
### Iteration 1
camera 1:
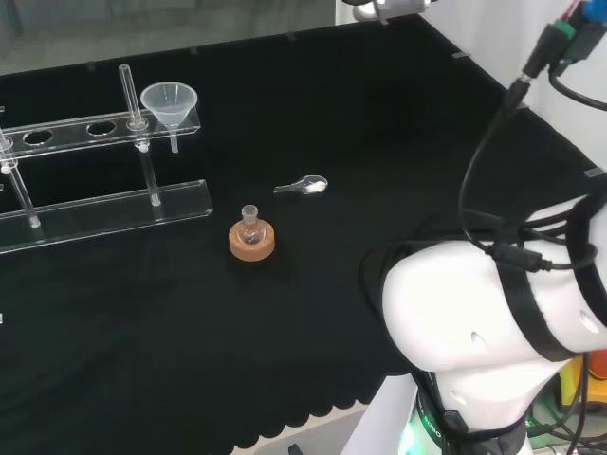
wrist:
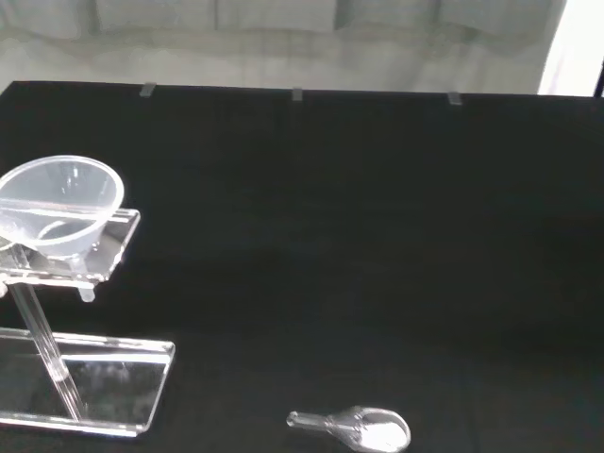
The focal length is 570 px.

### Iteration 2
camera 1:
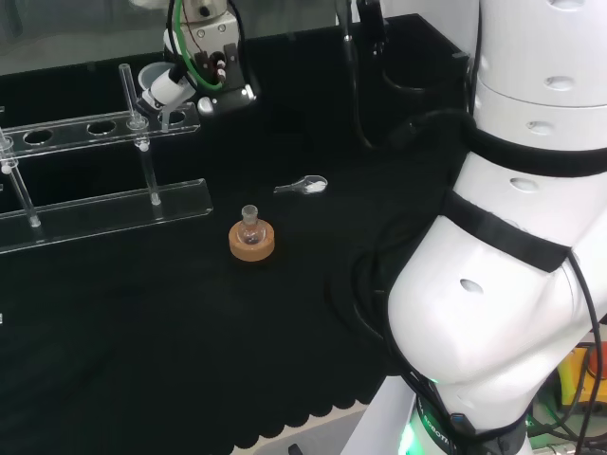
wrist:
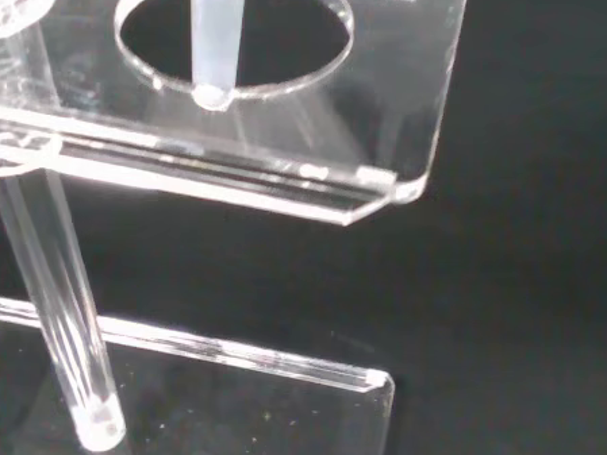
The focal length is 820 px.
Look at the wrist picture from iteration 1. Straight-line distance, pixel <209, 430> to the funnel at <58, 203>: 0.24 meters.
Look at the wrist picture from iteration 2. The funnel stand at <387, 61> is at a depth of 0.15 meters.
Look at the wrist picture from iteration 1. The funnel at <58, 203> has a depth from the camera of 0.44 meters.
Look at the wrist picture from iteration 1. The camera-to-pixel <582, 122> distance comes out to 0.94 meters.
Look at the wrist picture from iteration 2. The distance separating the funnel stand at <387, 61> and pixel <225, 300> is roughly 0.21 meters.
